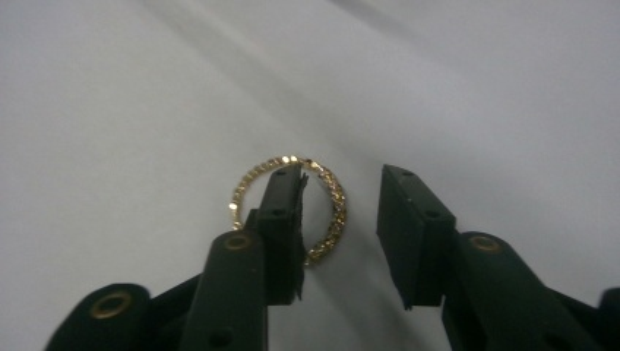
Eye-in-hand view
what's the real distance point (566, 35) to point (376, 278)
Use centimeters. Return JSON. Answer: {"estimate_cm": 14.9}
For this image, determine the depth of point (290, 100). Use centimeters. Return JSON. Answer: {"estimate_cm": 14.2}
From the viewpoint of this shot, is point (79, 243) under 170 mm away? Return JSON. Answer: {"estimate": true}
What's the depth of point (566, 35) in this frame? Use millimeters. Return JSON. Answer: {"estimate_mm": 151}
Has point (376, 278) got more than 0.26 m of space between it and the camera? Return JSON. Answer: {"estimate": false}
